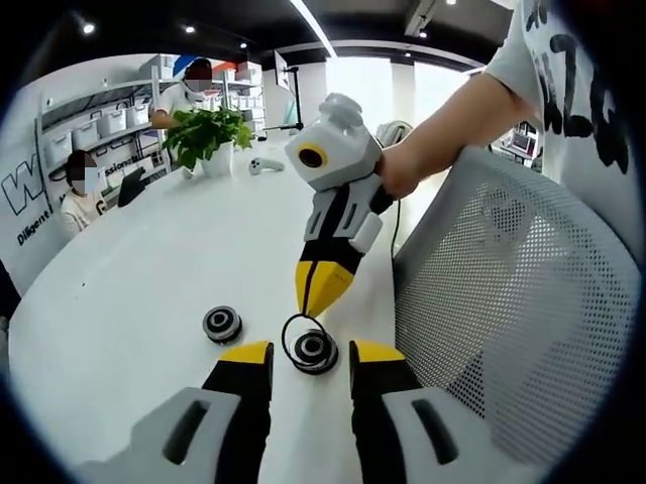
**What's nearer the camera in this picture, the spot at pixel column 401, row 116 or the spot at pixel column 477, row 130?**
The spot at pixel column 477, row 130

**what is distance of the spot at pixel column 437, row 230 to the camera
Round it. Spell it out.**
Nine inches

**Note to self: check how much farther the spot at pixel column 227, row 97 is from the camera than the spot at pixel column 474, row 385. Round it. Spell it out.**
Ninety-six inches

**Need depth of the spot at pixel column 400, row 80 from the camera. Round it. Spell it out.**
One hundred forty-three inches

